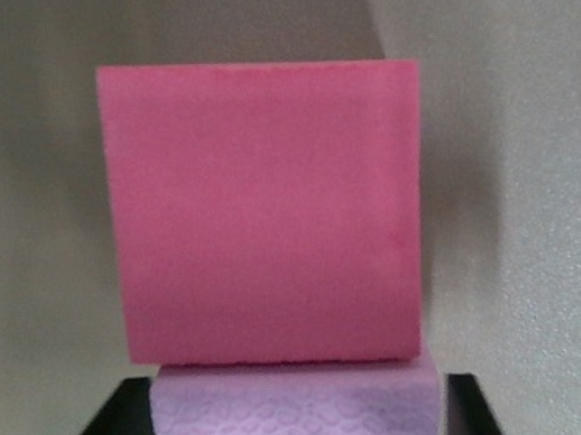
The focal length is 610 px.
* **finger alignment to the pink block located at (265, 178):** left: 0.4 cm, then up: 6.4 cm
